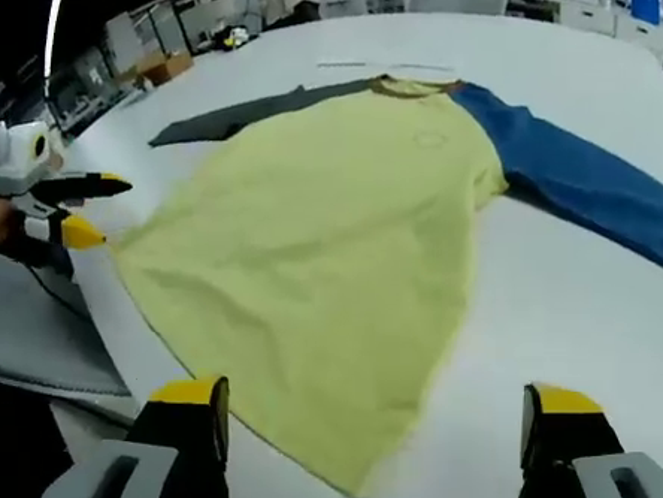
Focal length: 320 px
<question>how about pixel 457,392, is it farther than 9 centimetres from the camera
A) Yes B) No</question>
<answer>A)</answer>
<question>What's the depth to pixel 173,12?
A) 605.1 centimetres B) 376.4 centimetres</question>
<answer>B)</answer>
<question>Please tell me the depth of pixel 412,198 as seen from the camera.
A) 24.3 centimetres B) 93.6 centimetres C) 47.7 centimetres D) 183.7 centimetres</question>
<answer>A)</answer>
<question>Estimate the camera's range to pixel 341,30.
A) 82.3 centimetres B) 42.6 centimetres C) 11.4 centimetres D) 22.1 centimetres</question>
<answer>A)</answer>
